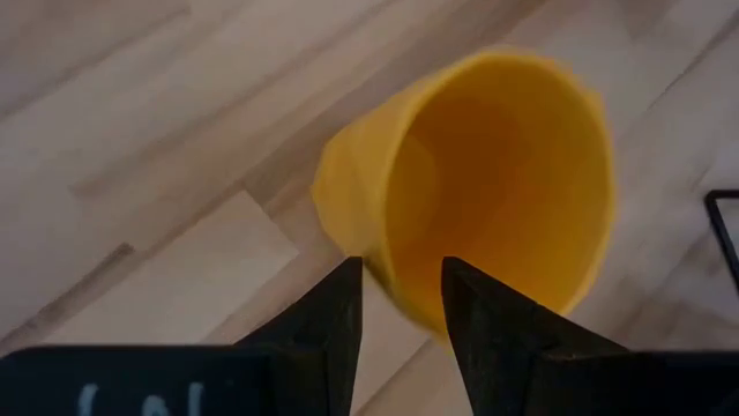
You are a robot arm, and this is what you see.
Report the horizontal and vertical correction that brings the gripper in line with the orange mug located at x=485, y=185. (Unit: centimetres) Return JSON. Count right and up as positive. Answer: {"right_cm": 4.0, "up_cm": 0.9}
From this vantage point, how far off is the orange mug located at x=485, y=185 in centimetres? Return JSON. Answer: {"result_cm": 16.8}
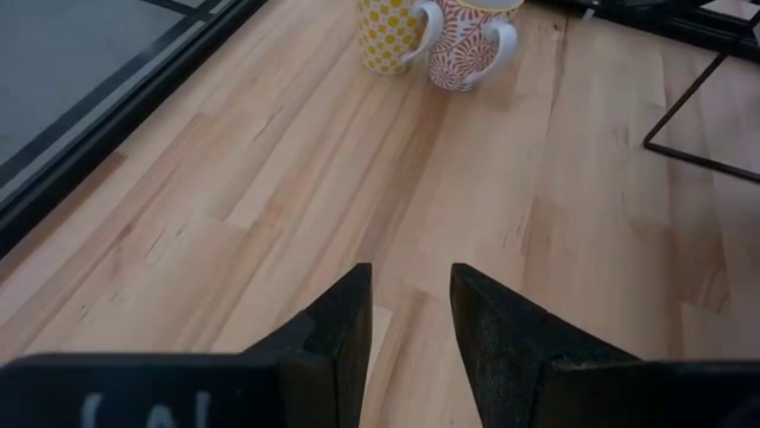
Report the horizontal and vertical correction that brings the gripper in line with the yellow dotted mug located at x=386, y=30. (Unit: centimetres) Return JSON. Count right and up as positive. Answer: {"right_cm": -0.8, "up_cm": 10.3}
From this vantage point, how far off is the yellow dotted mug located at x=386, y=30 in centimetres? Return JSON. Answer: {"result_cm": 40.0}
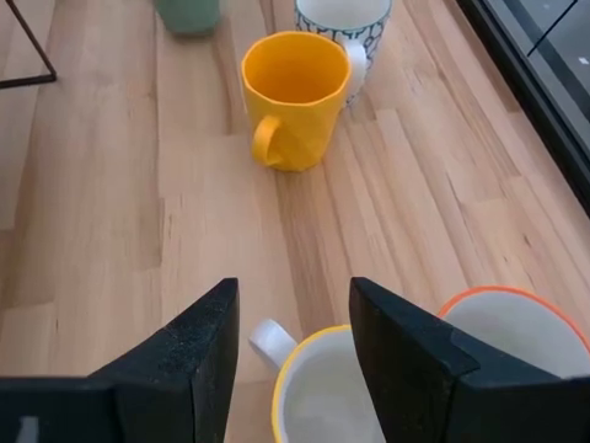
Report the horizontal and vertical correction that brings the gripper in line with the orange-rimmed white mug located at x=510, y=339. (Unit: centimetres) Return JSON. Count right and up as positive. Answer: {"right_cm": 13.3, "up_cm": -8.8}
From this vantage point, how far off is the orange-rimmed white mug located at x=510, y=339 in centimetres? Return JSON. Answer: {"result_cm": 23.0}
